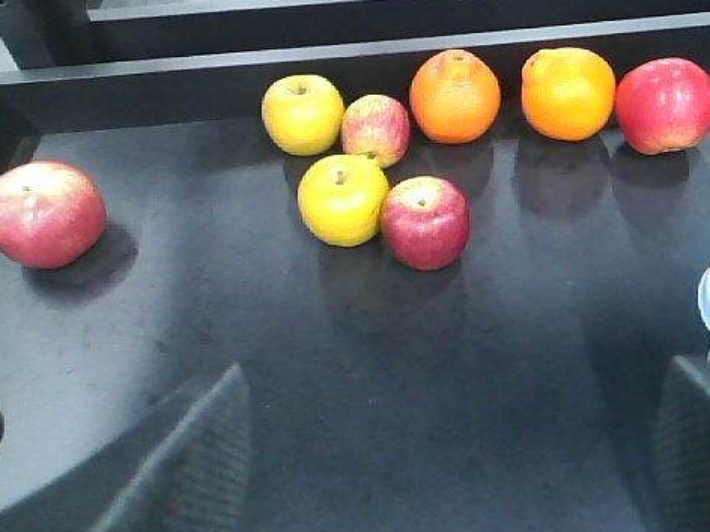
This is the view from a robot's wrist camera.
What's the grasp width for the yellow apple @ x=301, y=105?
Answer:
7.6 cm
